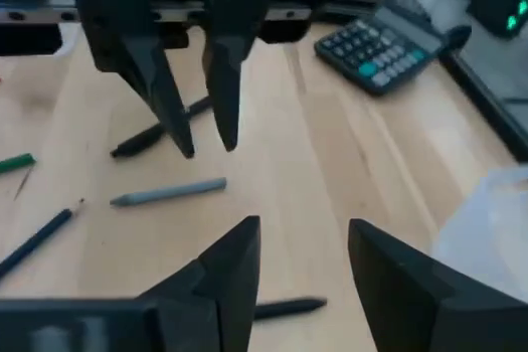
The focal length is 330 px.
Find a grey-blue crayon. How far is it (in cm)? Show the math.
Position in the image: (134, 199)
Edge pixels: (111, 203), (226, 183)
Apparent size = √((226 − 111)² + (203 − 183)²) = 117 px
True size ≈ 8.9 cm
Depth = focal length × true size ÷ apparent size = 330 × 8.9 ÷ 117 = 25.1 cm
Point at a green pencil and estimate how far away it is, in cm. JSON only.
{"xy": [20, 161], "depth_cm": 25.1}
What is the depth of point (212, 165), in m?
0.285
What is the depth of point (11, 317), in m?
0.034
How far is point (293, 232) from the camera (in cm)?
25.6
